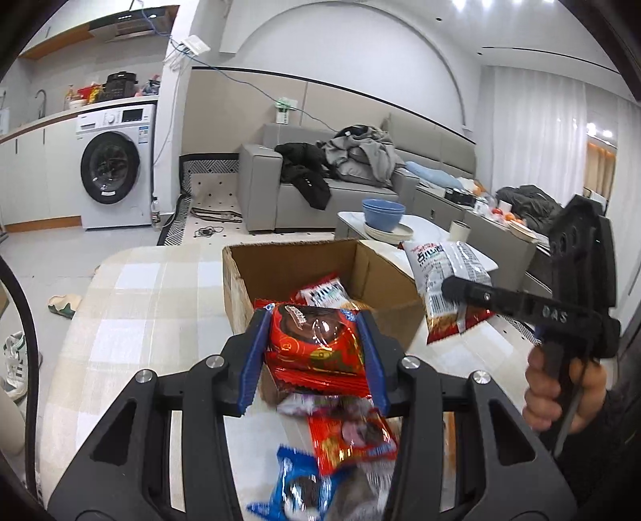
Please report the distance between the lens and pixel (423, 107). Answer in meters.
2.695 m.

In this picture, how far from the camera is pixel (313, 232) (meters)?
2.046 m.

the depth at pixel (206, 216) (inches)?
84.6 in.

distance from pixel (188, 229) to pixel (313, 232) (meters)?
1.055 m.

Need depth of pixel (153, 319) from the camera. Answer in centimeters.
34.4 cm.

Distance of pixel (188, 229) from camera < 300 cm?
Yes.

